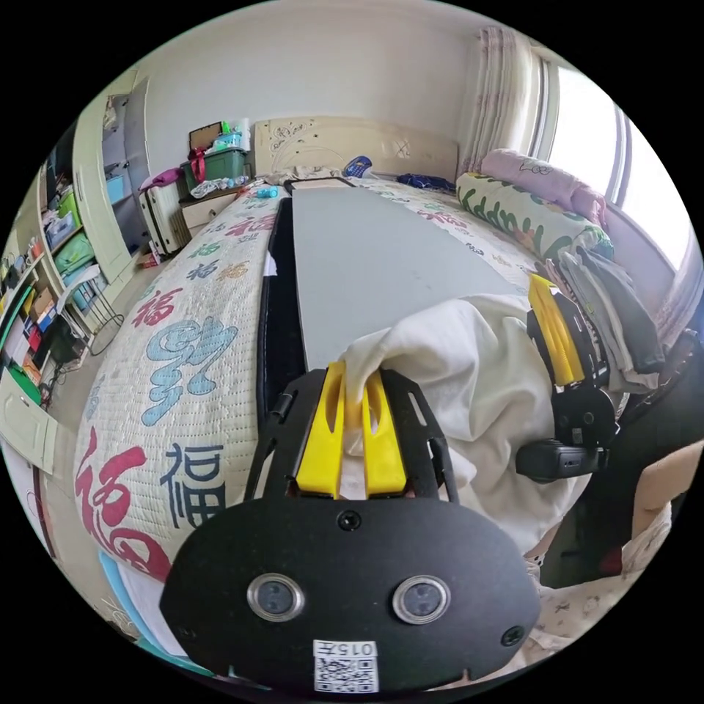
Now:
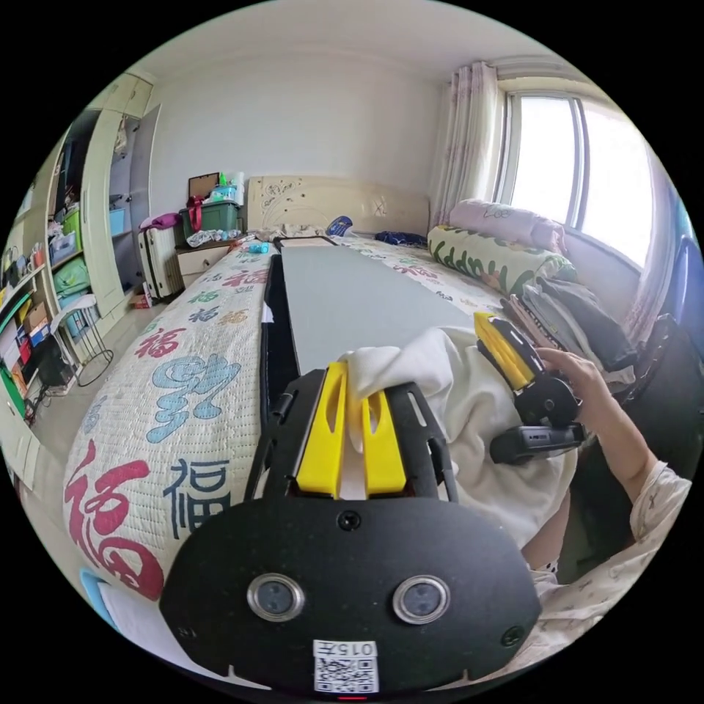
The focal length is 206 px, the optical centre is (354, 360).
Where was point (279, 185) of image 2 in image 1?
[289, 127]
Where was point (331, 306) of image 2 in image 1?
[344, 255]
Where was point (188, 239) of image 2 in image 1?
[192, 191]
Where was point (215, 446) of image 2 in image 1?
[208, 428]
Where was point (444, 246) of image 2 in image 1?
[474, 195]
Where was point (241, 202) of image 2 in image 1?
[248, 148]
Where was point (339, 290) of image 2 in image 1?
[355, 235]
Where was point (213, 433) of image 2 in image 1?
[206, 412]
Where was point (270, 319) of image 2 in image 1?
[273, 271]
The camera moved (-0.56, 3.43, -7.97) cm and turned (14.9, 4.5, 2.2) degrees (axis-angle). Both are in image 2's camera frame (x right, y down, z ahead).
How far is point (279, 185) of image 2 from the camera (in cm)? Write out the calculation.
Same point in image 1: (289, 127)
Lens distortion: too large to triangulate
Depth ≈ 241.3 cm
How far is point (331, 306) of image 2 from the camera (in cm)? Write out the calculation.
Same point in image 1: (344, 255)
Lens distortion: too large to triangulate
Depth ≈ 73.2 cm
